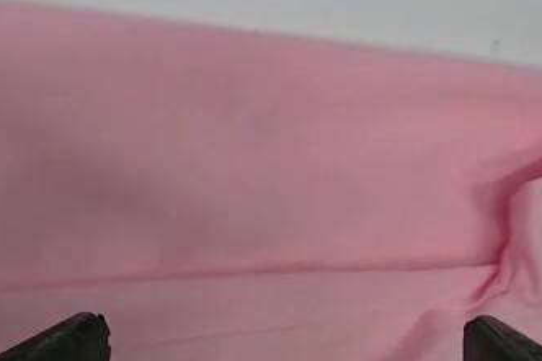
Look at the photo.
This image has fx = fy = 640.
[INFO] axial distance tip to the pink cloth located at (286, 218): 0.066 meters.
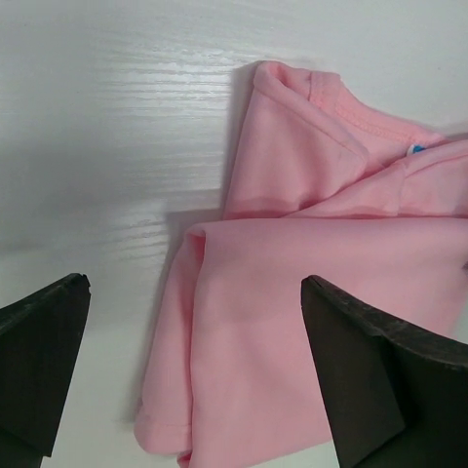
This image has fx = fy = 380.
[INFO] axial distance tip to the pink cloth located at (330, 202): 0.063 meters.
